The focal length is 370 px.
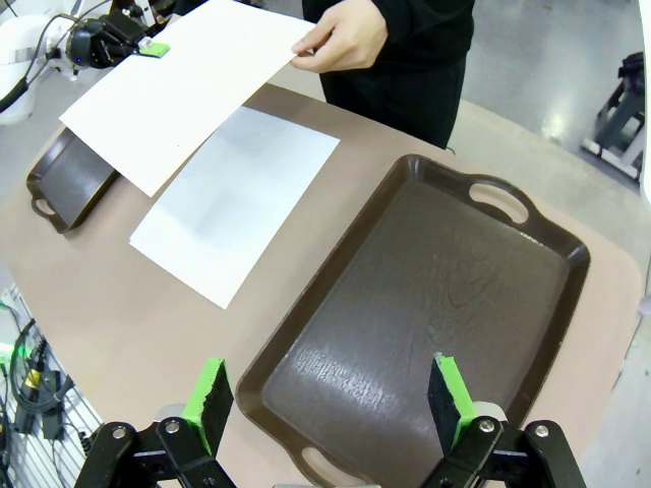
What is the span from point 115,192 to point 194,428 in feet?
1.978

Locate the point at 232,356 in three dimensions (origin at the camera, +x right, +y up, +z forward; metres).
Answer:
(-0.116, -0.124, 0.426)

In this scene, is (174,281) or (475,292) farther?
(174,281)

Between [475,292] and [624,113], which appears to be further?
[624,113]

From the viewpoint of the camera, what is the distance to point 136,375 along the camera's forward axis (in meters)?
0.433

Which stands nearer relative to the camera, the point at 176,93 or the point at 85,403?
the point at 176,93

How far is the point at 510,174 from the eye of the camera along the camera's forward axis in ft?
4.878

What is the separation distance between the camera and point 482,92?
170.7cm

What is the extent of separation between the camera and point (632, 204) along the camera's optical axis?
4.436ft

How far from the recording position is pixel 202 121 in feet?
1.161

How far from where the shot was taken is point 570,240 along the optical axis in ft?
1.294

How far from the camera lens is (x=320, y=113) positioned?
561 mm

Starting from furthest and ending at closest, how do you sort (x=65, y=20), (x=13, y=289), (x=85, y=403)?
(x=13, y=289), (x=85, y=403), (x=65, y=20)

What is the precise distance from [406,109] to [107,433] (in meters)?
0.743

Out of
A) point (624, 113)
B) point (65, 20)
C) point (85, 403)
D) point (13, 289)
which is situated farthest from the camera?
point (624, 113)

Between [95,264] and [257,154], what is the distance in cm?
32.3

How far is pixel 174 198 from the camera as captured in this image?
0.537 metres

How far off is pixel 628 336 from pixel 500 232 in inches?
9.17

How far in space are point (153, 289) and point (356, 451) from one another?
347 millimetres

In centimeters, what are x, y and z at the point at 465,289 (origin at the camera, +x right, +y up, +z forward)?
(16.3, -4.0, 41.1)

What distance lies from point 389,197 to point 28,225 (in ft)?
2.364

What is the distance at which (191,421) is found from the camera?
0.315 feet

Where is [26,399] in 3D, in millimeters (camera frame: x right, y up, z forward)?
(-635, -305, 541)
